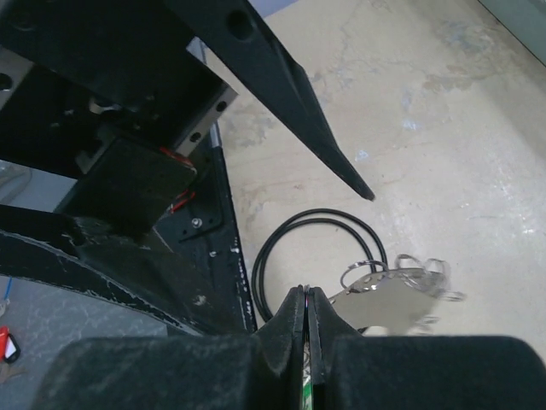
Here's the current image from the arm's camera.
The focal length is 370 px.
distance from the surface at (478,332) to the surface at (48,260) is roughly 34.3 centimeters
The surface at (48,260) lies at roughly 14.0 centimeters from the camera.
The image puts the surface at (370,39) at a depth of 52.3 centimeters.
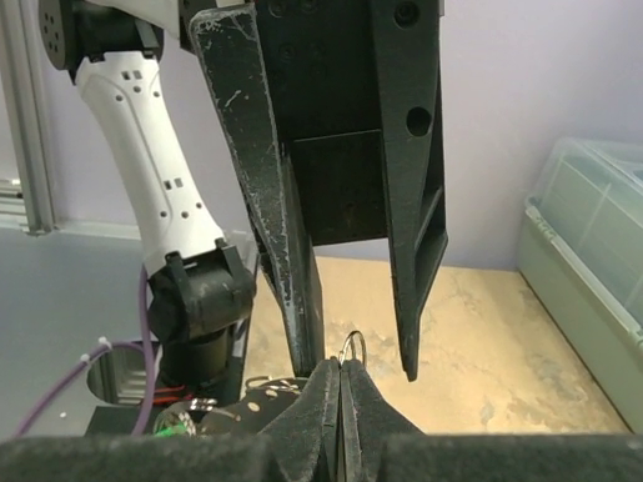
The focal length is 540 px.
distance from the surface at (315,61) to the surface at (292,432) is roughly 13.6 centimeters
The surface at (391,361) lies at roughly 61.6 centimeters from the camera.
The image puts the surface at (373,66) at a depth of 18.1 centimeters.
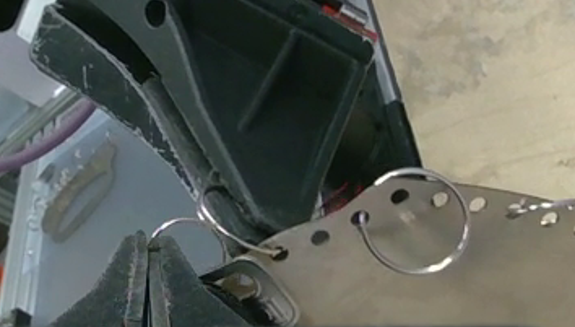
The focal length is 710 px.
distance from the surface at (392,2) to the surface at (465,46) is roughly 10.3 centimeters
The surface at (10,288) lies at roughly 88.7 centimeters from the camera.
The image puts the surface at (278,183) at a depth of 17.5 centimeters.
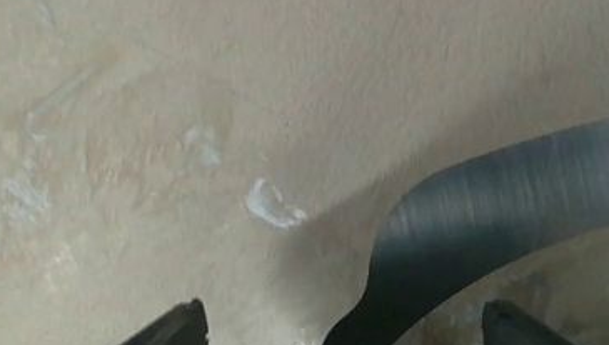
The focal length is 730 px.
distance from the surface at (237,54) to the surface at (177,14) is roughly 1.9 centimeters
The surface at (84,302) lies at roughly 18.9 centimeters from the camera.
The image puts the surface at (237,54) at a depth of 16.9 centimeters.
